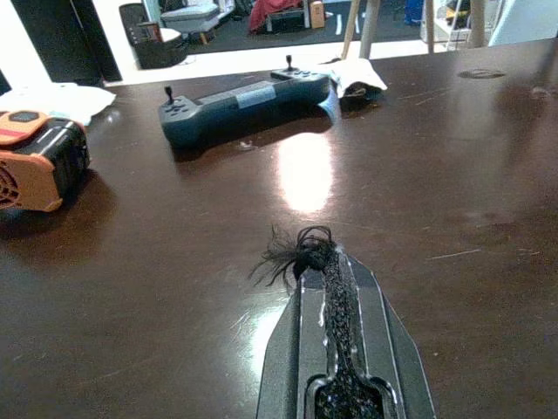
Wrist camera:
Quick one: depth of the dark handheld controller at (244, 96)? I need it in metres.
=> I'd say 0.363 metres.
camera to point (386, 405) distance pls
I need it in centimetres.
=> It's 6.4 centimetres away.
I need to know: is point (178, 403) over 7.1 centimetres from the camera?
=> Yes
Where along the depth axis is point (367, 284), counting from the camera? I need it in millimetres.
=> 91 millimetres, roughly.
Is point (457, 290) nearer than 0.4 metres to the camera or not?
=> Yes
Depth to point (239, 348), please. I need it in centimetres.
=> Its depth is about 17.8 centimetres.
